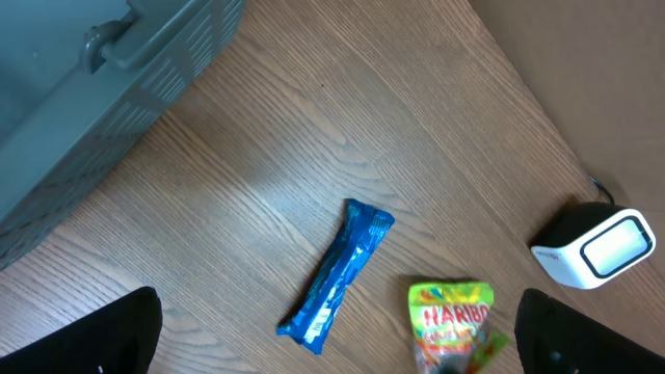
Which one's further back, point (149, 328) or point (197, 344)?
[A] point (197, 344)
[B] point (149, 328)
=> [A]
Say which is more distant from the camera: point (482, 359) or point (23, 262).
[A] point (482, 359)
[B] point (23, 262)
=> [A]
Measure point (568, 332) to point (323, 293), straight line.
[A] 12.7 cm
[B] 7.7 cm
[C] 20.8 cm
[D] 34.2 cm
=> [D]
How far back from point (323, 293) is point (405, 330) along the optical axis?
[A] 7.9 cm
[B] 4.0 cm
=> [A]
